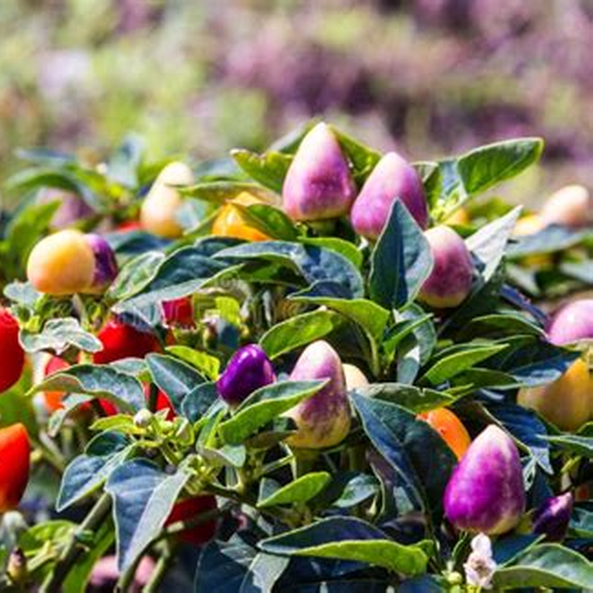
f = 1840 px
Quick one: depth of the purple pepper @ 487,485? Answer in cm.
Roughly 41.6 centimeters from the viewpoint.
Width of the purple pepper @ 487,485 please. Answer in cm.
Somewhere near 1.7 centimeters.
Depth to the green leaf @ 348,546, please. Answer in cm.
About 40.1 centimeters from the camera.
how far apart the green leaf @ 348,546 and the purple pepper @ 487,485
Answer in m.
Around 0.038 meters.
